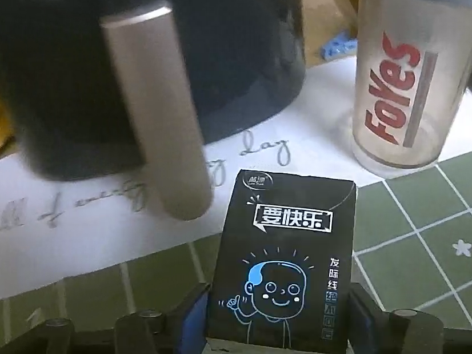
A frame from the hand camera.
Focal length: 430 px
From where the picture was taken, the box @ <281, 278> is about 13 cm away.
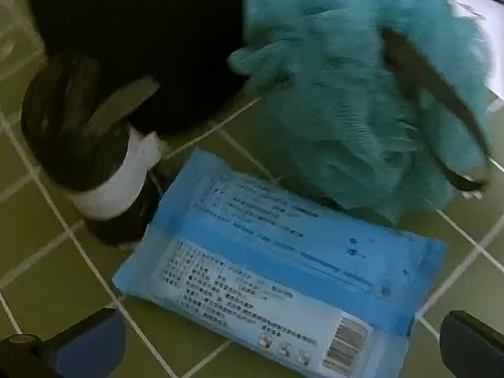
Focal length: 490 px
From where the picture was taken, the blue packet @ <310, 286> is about 19 cm away.
